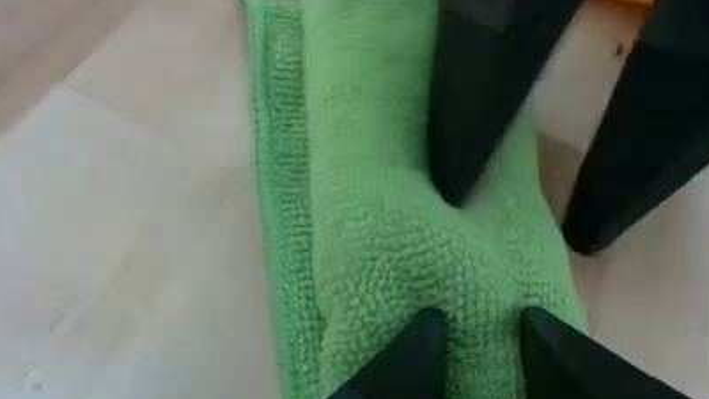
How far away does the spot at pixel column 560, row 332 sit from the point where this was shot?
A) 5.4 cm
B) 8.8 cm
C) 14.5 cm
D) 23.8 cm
B
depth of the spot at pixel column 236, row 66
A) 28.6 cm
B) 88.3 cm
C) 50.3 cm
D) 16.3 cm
D
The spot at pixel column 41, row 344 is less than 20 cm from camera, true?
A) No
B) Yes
B
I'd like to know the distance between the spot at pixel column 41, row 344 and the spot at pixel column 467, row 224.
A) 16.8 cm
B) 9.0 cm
B
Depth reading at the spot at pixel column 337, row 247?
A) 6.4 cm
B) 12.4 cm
B
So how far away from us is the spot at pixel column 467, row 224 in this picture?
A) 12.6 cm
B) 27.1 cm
A
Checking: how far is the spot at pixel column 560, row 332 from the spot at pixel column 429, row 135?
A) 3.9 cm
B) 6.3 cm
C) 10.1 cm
B
